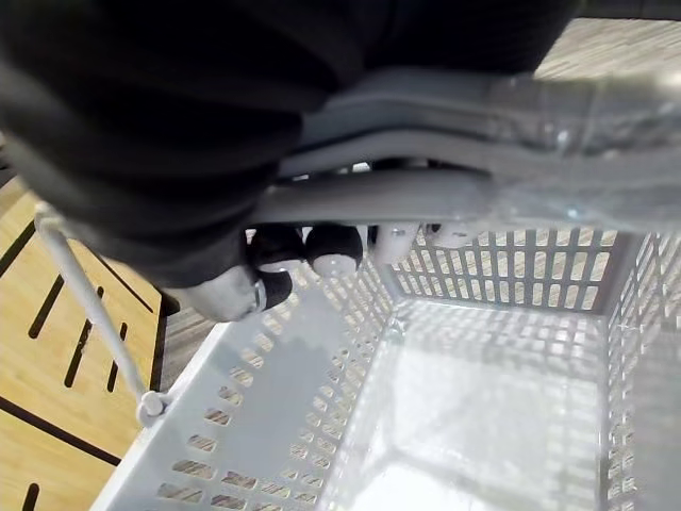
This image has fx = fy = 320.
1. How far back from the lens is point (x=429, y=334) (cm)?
The z-distance from the camera to point (x=429, y=334) is 35.4 cm.
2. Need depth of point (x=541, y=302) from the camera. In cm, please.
The range from the camera to point (x=541, y=302) is 31.2 cm.
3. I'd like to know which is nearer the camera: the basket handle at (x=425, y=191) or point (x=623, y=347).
In the depth comparison of the basket handle at (x=425, y=191) and point (x=623, y=347), the closer one is the basket handle at (x=425, y=191).
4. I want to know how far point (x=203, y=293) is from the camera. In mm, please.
The range from the camera to point (x=203, y=293) is 88 mm.
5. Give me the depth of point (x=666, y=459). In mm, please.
Looking through the camera, point (x=666, y=459) is about 164 mm away.
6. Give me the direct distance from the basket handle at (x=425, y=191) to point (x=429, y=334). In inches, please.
Measured point to point, the basket handle at (x=425, y=191) and point (x=429, y=334) are 12.3 in apart.
